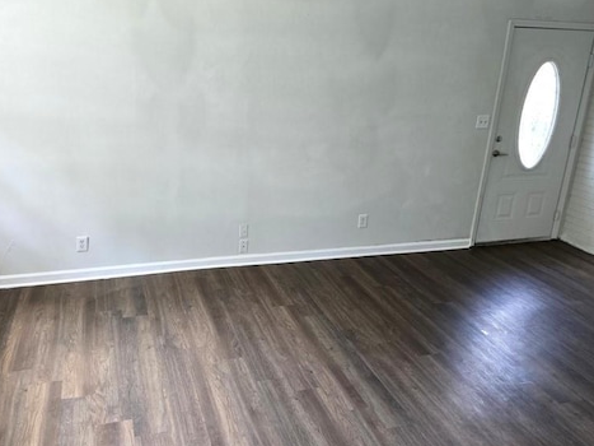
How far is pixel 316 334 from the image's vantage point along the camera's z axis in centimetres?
318

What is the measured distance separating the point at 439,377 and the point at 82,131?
2.80 metres

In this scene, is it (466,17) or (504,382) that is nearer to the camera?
(504,382)

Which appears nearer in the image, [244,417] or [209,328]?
[244,417]

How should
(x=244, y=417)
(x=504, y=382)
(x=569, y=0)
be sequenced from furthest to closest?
1. (x=569, y=0)
2. (x=504, y=382)
3. (x=244, y=417)

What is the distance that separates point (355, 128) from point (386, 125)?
0.91ft

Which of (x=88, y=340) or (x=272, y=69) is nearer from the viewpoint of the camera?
(x=88, y=340)

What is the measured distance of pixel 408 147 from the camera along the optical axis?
164 inches

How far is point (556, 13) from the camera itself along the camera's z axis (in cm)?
423

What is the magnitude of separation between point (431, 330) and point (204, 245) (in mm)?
1808

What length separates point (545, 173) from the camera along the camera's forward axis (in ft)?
15.8

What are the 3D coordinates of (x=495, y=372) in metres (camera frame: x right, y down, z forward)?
(1.16, 0.88, 2.98)

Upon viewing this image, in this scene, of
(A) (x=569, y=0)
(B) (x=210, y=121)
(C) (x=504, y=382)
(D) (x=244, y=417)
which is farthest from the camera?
(A) (x=569, y=0)

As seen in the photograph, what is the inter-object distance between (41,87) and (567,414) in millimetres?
3676

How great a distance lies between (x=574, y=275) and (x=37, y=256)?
439 centimetres

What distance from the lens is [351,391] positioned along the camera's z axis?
8.85ft

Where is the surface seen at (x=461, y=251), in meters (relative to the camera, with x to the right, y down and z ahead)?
(1.53, 0.26, 4.66)

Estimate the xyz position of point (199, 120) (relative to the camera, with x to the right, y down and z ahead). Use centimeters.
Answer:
(-73, -77, 348)

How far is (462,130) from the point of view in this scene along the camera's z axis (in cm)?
430

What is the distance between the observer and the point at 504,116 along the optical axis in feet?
14.5

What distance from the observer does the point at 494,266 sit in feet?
14.4

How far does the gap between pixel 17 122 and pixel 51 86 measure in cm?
34

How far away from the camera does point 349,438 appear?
2386 mm
